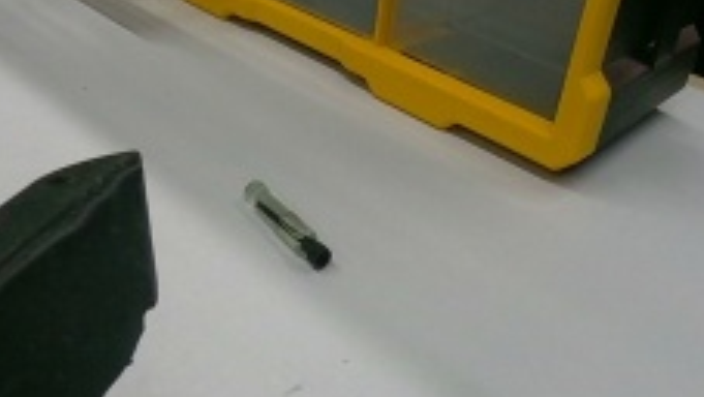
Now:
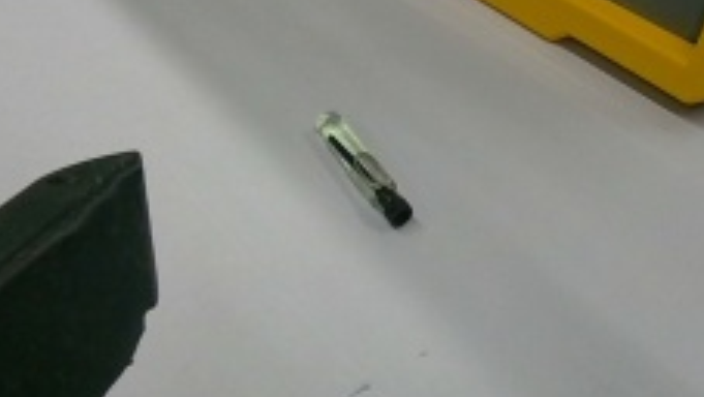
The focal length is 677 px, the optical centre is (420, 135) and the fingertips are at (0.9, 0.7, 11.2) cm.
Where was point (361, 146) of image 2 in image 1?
[287, 207]
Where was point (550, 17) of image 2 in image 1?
[440, 109]
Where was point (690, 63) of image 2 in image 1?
[552, 136]
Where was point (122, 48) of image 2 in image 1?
[64, 139]
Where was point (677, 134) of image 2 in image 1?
[548, 195]
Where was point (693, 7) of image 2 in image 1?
[551, 94]
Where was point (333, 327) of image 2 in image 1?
[267, 344]
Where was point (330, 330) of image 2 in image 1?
[264, 347]
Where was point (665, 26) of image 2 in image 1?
[531, 109]
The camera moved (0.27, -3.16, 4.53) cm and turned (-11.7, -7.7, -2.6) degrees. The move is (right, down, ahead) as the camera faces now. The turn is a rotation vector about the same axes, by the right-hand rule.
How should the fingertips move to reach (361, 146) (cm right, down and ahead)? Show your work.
In image 1: (287, 207)
Lens distortion: small
With the camera's turn undone = (287, 207) rotated by (11.7, 7.7, 2.6) degrees = (380, 64)
Shift in y = 64 − 146 = -82 px
Pixels from centre = 64 − 135 = -71 px
Depth = (focal length × move down − pixels from centre × move ahead) ÷ shift = (677 × (-3.16) − (-71) × 4.53) ÷ (-82) = (-2139.32 − (-321.63)) ÷ (-82) = -1817.69 ÷ (-82) = 22.2 cm
Right of the camera = (x − centre x) × depth ÷ focal length = (361 − 420) × 22.2 ÷ 677 = -1.9 cm
Down from the camera = (y − centre y) × depth ÷ focal length = (146 − 135) × 22.2 ÷ 677 = 0.4 cm
From the fingertips = (right, down, depth) − fingertips = (-1.9, 0.4, 22.2) − (0.9, 0.7, 11.2) = (-2.8, -0.3, 11.0) cm
If I closed now, would that point be between the fingertips? no
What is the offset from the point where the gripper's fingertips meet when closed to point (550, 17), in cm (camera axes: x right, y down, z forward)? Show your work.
In image 1: (440, 109)
Lens distortion: small
With the camera's turn undone = (440, 109) rotated by (11.7, 7.7, 2.6) degrees = (539, -31)
Shift in y = -31 − 17 = -48 px
Pixels from centre = -31 − 135 = -166 px
Depth = (focal length × move down − pixels from centre × move ahead) ÷ shift = (677 × (-3.16) − (-166) × 4.53) ÷ (-48) = (-2139.32 − (-751.98)) ÷ (-48) = -1387.34 ÷ (-48) = 28.9 cm
Right of the camera = (x − centre x) × depth ÷ focal length = (550 − 420) × 28.9 ÷ 677 = 5.5 cm
Down from the camera = (y − centre y) × depth ÷ focal length = (17 − 135) × 28.9 ÷ 677 = -5.0 cm
From the fingertips = (right, down, depth) − fingertips = (5.5, -5.0, 28.9) − (0.9, 0.7, 11.2) = (4.6, -5.7, 17.7) cm
If I closed now, would that point be between the fingertips? no
